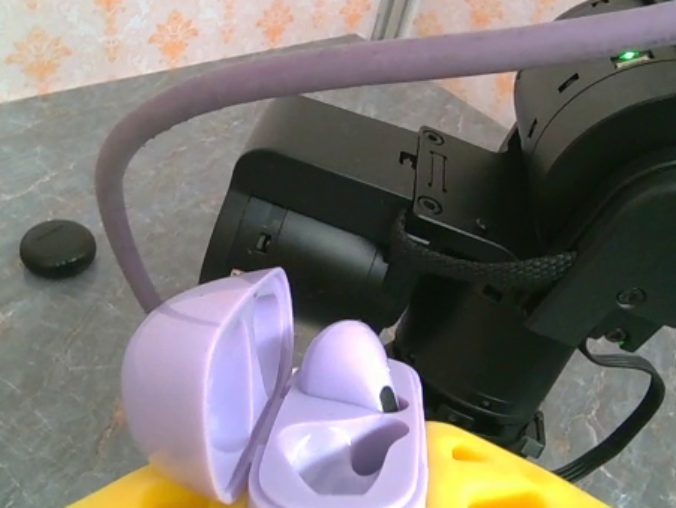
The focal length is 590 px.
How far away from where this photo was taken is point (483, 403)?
0.19 meters

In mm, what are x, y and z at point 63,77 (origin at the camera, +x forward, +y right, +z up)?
(571, -270, 174)

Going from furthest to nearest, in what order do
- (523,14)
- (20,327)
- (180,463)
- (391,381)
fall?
(523,14) → (20,327) → (391,381) → (180,463)

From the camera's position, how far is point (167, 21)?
24.22 inches

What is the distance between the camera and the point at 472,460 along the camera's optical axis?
0.249 ft

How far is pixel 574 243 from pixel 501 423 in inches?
3.04

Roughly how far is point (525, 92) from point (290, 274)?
0.290 ft

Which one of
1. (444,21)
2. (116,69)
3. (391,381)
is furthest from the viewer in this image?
(444,21)

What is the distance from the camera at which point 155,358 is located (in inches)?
2.52

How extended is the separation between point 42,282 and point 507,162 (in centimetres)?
33.5

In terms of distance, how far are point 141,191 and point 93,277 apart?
0.343ft

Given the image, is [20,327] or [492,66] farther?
[20,327]

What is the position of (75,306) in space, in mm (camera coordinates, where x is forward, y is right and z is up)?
(392, -175, -35)

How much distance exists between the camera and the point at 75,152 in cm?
50.7

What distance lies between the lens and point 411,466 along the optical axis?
0.07 metres

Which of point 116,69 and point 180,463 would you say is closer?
point 180,463

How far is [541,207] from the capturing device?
147mm

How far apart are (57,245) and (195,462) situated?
0.39 metres

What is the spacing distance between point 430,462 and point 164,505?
0.106 ft

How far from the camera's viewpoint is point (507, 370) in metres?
0.18

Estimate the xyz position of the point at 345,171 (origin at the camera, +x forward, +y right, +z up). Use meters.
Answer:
(0.159, 0.002, 0.022)

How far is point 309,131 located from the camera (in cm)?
16.8
